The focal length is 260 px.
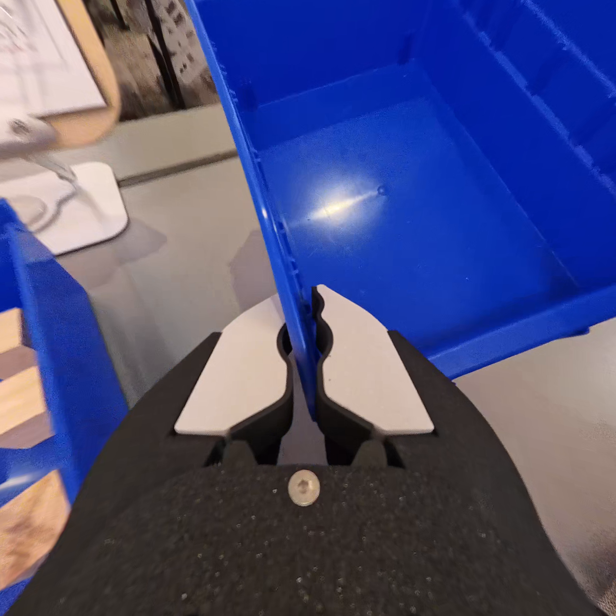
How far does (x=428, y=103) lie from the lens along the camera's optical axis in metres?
0.234

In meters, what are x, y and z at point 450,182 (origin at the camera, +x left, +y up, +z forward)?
(-0.117, 0.103, 0.212)

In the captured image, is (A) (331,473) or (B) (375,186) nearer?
(A) (331,473)

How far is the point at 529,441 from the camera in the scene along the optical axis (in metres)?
0.217

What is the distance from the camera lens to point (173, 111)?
72.89 inches

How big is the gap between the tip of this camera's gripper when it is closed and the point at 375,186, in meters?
0.132

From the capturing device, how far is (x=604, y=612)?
0.548 ft

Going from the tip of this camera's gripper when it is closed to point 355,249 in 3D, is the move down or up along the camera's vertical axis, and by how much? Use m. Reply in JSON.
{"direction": "up", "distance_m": 0.037}

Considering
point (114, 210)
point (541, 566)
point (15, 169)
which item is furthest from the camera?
point (15, 169)

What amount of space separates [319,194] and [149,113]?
2342 mm

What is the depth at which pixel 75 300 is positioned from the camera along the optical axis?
224 millimetres

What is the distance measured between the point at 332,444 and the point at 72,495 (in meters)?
0.157

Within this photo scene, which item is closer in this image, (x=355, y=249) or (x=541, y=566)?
(x=541, y=566)

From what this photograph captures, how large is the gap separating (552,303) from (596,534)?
17.2 cm

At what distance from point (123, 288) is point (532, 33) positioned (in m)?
0.387

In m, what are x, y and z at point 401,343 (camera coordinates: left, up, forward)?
(-0.032, -0.012, 0.090)

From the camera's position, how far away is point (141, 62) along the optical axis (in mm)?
2250

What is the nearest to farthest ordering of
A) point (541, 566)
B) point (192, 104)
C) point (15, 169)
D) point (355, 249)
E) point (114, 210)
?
point (541, 566) → point (355, 249) → point (114, 210) → point (15, 169) → point (192, 104)

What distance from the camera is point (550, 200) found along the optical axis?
180 mm

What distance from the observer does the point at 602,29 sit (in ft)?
0.439

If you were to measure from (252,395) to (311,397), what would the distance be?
1.40 inches

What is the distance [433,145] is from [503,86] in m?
0.053

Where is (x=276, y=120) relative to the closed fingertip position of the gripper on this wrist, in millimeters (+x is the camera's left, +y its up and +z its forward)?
(29, 166, 98)

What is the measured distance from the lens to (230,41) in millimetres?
199

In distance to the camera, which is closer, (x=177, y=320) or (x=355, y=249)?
(x=355, y=249)

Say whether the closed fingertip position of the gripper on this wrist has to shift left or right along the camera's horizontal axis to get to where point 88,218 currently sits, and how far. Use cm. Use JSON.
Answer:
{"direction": "left", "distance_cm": 27.4}

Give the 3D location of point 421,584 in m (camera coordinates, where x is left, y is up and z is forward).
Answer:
(-0.017, -0.041, 0.038)
